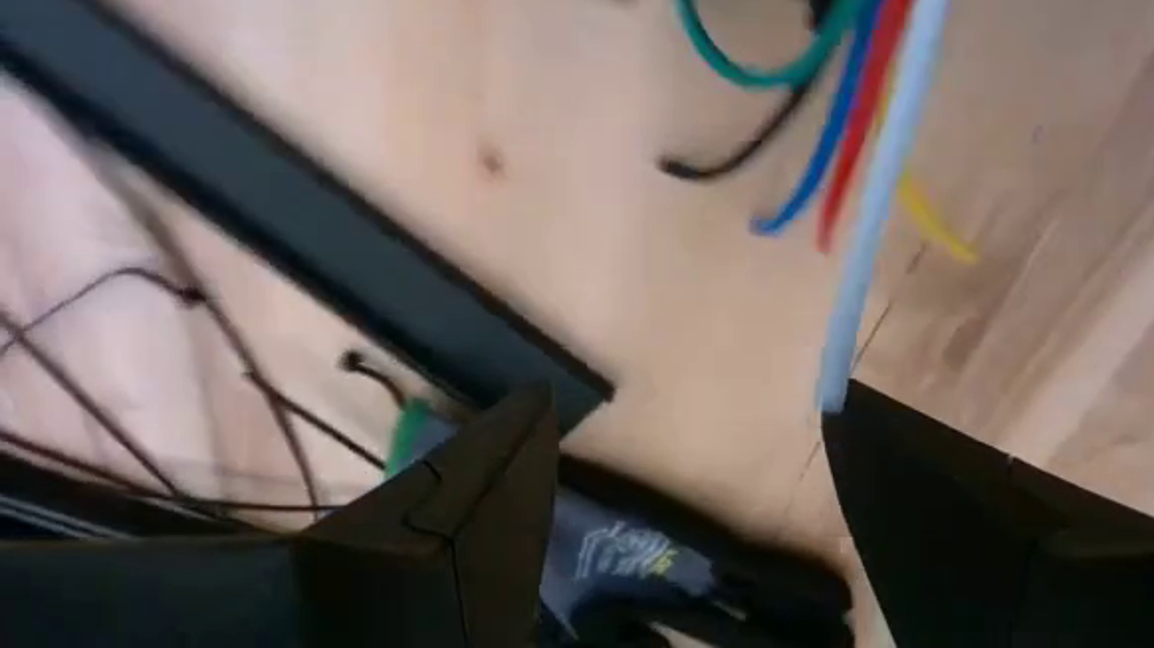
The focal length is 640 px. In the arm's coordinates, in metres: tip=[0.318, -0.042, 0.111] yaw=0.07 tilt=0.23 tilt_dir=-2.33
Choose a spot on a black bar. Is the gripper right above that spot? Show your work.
Black bar: pixel (115, 82)
Going straight down, the gripper lands at: (731, 194)
Error right in the image ≈ -0.219 m
Error up in the image ≈ 0.028 m
Image right, in the arm's axes = (cos(yaw), sin(yaw)) = (cos(0.07), sin(0.07)) = (0.998, 0.070)
Image up, in the arm's axes = (-sin(yaw), cos(yaw)) = (-0.070, 0.998)
Move = error right × image right + error up × image up = -0.219 × (0.998, 0.070) + 0.028 × (-0.070, 0.998) = (-0.221, 0.013) m
Target = tip + move = (0.318, -0.042) + (-0.221, 0.013) = (0.097, -0.029) m
Distance to move = √((-0.221)² + 0.013²) = 0.221 m
Lined up (within 0.02 m)? 0.221 ≥ 0.02, so no
